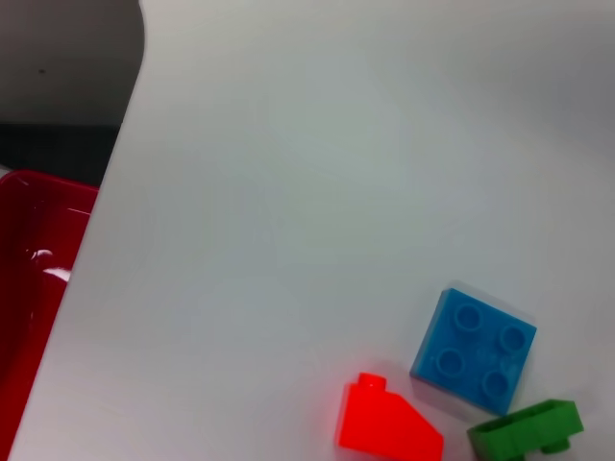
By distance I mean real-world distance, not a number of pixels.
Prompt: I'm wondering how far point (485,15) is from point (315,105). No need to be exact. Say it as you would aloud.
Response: eight centimetres

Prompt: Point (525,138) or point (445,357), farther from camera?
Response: point (525,138)

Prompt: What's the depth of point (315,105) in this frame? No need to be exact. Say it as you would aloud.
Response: twenty-two centimetres

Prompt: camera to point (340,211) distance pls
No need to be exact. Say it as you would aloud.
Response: twenty-one centimetres

